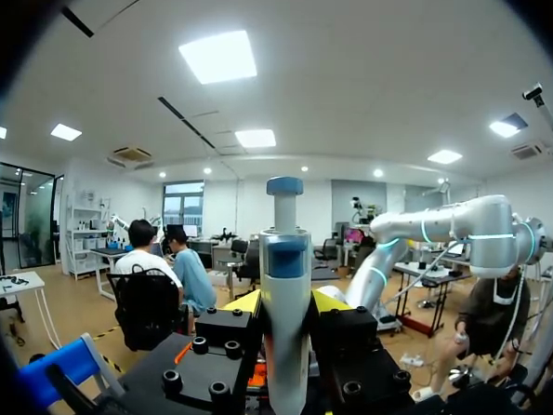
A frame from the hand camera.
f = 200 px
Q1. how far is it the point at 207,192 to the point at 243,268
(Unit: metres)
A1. approx 3.244 metres

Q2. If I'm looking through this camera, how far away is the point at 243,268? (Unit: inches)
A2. I'd say 110.1 inches.

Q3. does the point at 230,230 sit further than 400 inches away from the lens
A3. no

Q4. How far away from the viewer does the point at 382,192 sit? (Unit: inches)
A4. 205.2 inches from the camera.

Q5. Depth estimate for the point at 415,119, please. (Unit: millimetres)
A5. About 1996 millimetres.

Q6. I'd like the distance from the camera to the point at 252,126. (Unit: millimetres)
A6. Approximately 2714 millimetres.

